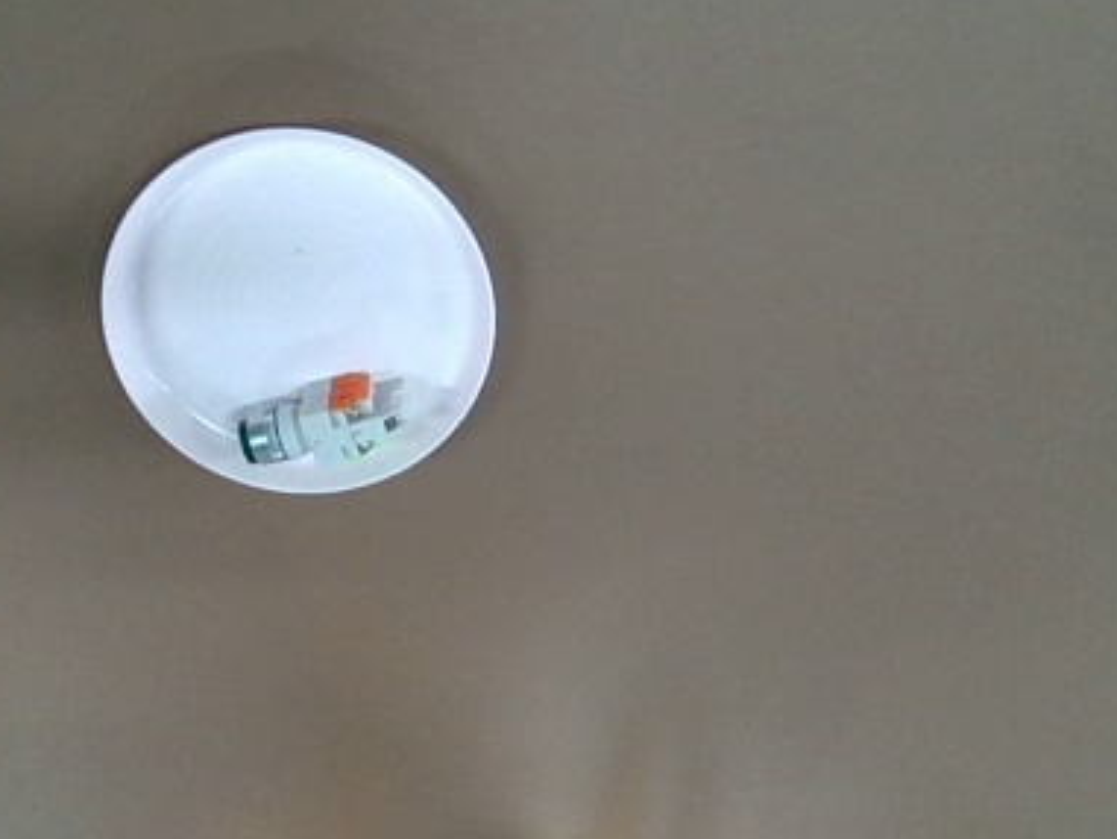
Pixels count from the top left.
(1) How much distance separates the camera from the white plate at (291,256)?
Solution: 0.530 metres.
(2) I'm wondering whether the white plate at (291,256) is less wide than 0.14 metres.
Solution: No.
